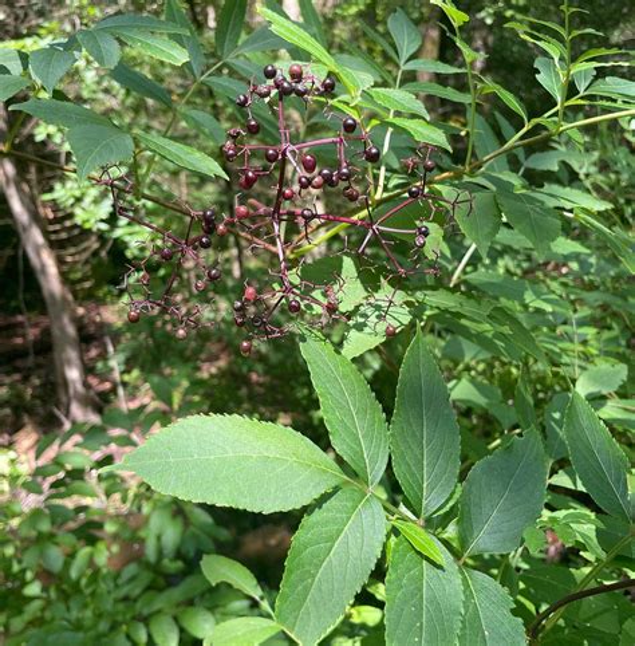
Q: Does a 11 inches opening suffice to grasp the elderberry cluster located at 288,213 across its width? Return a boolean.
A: True
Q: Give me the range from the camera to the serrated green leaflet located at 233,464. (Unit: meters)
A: 0.361 meters.
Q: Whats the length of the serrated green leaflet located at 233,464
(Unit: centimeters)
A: 7.7 centimeters.
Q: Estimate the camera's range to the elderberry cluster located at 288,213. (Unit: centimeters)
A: 43.9 centimeters.
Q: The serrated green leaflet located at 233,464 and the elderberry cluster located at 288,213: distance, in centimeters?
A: 12.5 centimeters.
